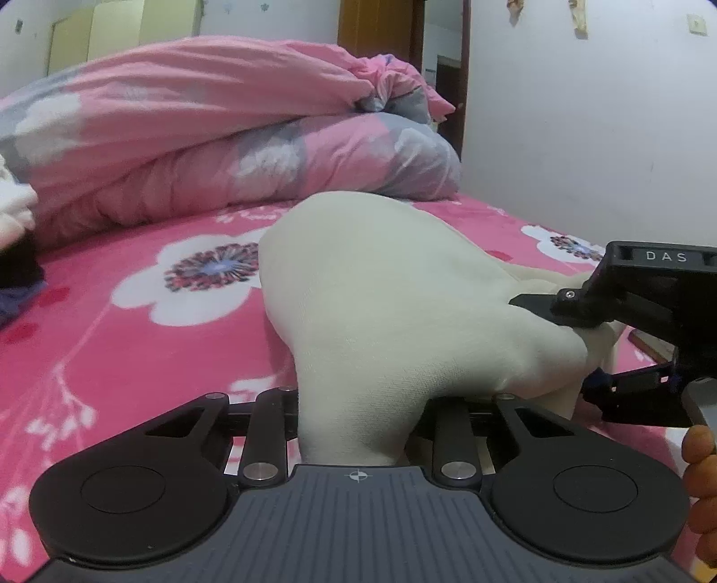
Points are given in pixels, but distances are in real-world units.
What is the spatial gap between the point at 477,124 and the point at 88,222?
191.1cm

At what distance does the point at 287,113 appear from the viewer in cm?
56.0

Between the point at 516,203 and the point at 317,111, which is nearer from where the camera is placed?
the point at 317,111

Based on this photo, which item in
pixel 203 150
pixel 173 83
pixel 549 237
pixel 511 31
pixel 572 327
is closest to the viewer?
pixel 572 327

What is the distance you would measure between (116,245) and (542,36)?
1.83m

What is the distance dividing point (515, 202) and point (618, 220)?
2.012 ft

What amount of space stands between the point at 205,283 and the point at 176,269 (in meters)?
0.06

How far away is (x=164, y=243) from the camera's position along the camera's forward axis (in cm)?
42.6

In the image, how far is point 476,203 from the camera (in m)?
0.77

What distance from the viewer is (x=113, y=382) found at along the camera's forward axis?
0.19 meters

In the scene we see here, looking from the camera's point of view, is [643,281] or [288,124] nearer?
[643,281]

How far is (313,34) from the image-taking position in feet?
6.20

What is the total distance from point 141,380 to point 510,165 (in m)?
1.79

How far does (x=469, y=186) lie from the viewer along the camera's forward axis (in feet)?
6.17

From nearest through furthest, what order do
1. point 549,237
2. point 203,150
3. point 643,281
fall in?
point 643,281 < point 203,150 < point 549,237

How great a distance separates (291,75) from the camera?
498mm

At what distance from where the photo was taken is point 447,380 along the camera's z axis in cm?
9.4

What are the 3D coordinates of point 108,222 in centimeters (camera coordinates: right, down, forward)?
(-44.2, -12.7, 46.0)

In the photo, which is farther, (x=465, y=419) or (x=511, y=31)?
(x=511, y=31)

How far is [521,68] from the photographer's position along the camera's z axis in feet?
4.14

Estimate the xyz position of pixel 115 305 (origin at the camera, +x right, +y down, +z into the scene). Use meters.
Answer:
(-0.253, 0.011, 0.282)

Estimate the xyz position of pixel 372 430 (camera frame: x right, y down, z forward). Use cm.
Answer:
(0.4, 4.0, 9.3)

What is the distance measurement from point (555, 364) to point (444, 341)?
56 millimetres
